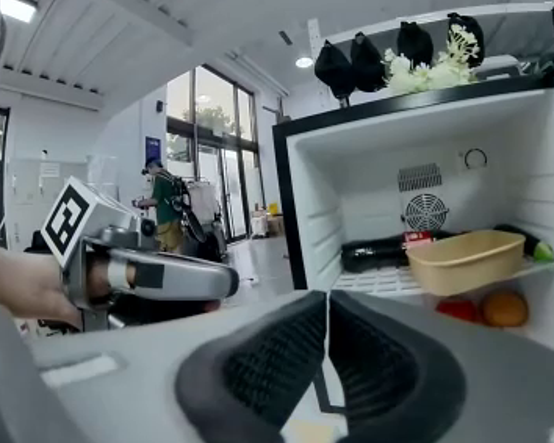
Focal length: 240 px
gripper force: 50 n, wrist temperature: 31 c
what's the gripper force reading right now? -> 50 n
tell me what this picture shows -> a gripper's view of an open fridge with some food inside, with a person standing in the room behind.
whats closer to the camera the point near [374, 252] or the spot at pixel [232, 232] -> point near [374, 252]
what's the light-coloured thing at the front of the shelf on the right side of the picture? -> a tan bowl or basket
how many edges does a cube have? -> 12 edges
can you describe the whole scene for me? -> it's a bright white room with tall windows, and an open fridge on the right holds a tan container and some round red and orange items. a hand-held gripper with a black and white marker cube is on the left, and a person in a green top and a cap stands further back. dark objects and some pale flowers sit on top of the fridge.
